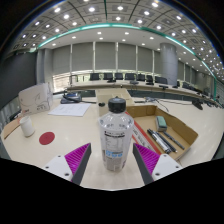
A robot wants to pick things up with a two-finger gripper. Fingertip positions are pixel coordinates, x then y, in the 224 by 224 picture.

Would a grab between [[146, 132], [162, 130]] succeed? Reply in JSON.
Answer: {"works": false, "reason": "off_balance"}

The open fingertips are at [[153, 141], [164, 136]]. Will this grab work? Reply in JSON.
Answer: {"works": true}

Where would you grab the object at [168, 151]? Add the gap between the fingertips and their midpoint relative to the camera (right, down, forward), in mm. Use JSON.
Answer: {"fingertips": [[155, 143], [166, 138]], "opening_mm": 68, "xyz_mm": [196, 119, 296]}

